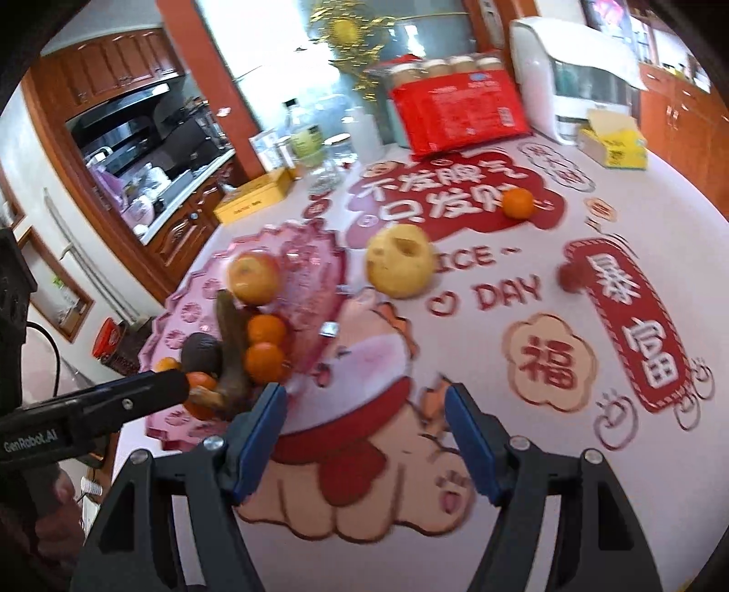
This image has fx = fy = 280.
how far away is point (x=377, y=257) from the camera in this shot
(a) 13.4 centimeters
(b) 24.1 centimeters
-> (b) 24.1 centimeters
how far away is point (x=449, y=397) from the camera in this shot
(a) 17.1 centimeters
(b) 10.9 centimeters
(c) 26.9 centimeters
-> (b) 10.9 centimeters
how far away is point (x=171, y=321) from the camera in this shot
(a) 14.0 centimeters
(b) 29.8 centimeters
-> (b) 29.8 centimeters
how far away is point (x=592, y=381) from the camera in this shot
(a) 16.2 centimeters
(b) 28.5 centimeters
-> (a) 16.2 centimeters
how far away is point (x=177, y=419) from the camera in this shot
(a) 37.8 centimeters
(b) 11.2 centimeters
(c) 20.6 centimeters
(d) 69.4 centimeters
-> (c) 20.6 centimeters
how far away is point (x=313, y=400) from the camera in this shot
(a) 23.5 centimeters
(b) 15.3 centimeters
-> (a) 23.5 centimeters
